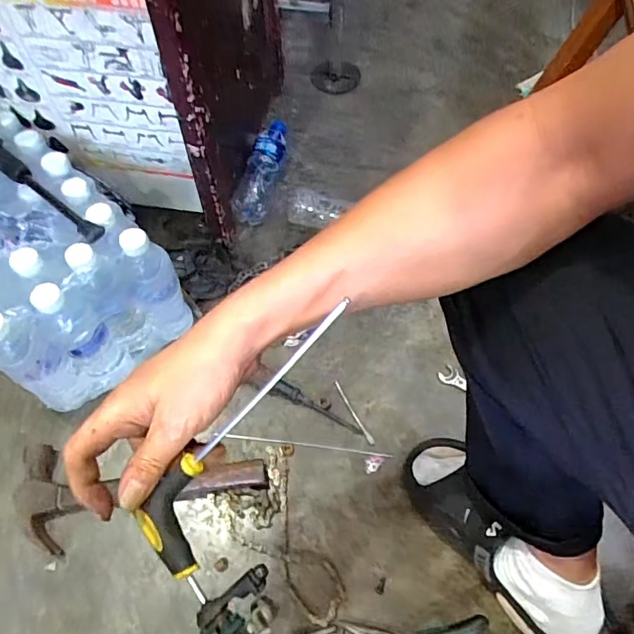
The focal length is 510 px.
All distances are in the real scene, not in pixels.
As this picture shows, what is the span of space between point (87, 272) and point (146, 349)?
7.86 inches

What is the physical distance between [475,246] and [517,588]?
1.396 ft

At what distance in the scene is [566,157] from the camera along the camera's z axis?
282 millimetres

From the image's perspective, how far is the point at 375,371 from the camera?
30.26 inches

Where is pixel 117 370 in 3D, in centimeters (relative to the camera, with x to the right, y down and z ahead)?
(-28.3, 7.7, 72.3)

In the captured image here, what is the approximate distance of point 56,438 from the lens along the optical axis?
716mm

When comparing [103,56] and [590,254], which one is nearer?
[590,254]

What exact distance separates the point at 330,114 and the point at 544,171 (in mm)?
855

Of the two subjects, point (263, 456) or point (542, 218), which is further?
point (263, 456)

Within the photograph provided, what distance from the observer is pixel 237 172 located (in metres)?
0.865

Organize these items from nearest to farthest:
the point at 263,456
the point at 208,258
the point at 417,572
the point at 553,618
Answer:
the point at 553,618 → the point at 417,572 → the point at 263,456 → the point at 208,258

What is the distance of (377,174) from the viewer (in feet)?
3.239

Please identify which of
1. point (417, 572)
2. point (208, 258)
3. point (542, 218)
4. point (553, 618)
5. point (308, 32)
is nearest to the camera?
point (542, 218)

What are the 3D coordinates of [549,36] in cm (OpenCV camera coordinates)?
(56.6, -68.0, 123.5)

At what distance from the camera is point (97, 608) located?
1.987 ft

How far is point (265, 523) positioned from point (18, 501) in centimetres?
31.5

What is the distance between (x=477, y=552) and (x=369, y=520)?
147 millimetres

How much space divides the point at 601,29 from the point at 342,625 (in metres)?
0.817

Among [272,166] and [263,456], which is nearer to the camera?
[263,456]

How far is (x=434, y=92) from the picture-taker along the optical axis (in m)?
1.063

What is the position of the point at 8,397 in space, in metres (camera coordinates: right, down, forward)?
(-0.438, 0.114, 0.720)

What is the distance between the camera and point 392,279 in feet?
1.063

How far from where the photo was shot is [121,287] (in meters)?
0.641
